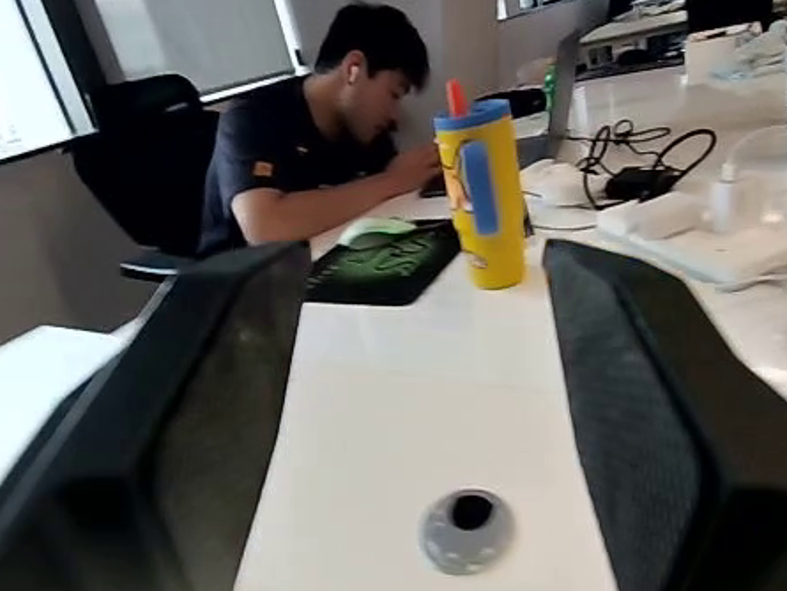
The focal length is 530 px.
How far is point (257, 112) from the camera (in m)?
1.070
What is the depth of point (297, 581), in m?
0.326
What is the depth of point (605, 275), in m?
0.077
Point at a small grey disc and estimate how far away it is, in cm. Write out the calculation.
Pixel: (464, 531)
Edge pixels: (424, 552), (509, 510)
Apparent size = √((509 - 424)² + (552 - 510)²) = 95 px
Actual size ≈ 5.9 cm
Distance = focal length · actual size / apparent size = 530 · 5.9 / 95 = 32.9 cm
